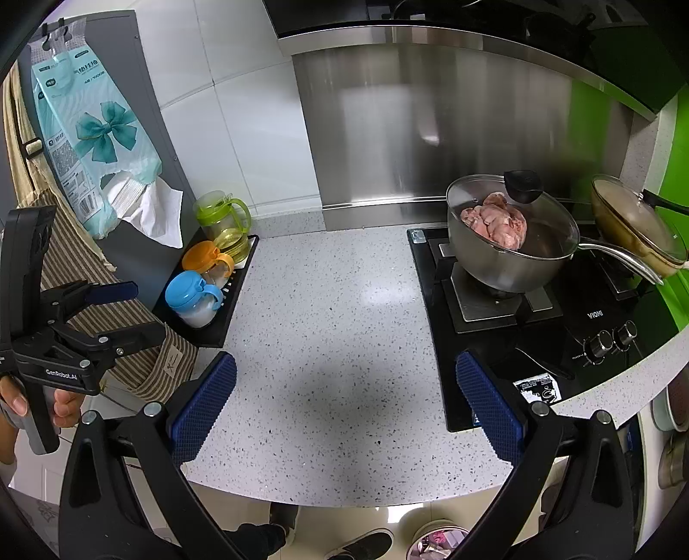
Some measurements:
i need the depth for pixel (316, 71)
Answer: Roughly 36 cm.
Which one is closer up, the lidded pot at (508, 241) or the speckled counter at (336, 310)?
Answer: The closer one is the lidded pot.
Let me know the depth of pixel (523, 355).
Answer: About 33 cm from the camera.
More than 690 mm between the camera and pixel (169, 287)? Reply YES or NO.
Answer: NO
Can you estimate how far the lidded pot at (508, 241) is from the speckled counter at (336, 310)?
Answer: 30 cm
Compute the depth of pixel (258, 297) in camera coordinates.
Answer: The depth is 50 cm.
